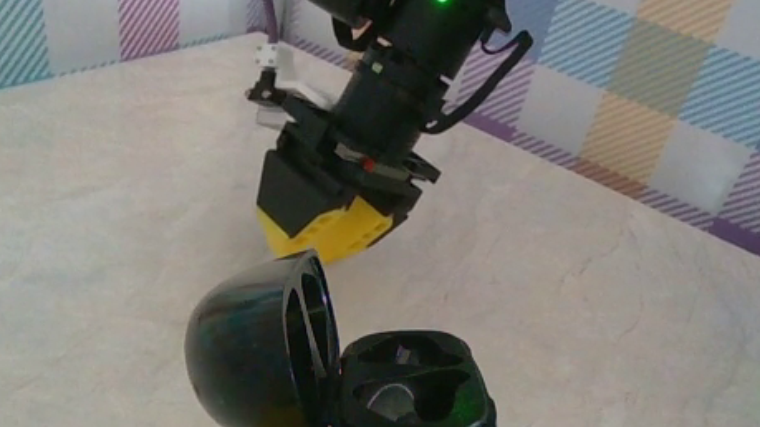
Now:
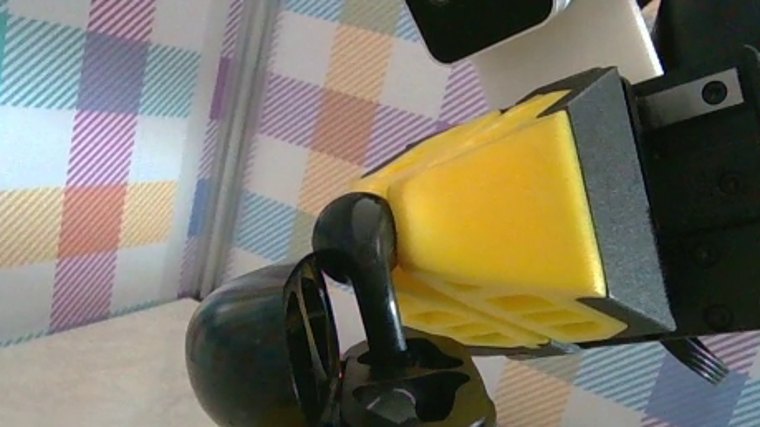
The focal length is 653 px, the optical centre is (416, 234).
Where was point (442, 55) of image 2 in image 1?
moved
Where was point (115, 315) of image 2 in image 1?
[185, 46]
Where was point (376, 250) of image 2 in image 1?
moved
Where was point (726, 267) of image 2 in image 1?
moved
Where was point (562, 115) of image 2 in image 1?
moved
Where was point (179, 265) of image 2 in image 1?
out of view
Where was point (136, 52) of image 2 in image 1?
out of view
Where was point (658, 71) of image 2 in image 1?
out of view
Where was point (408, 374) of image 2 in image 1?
on the gripper
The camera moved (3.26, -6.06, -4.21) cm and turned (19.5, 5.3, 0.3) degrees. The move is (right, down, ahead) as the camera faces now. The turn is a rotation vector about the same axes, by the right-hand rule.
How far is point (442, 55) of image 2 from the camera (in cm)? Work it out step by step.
Same point in image 1: it moved, so can't triangulate
Estimated depth: about 18.7 cm
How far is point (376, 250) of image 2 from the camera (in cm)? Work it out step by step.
Same point in image 1: it moved, so can't triangulate
Estimated depth: about 9.9 cm
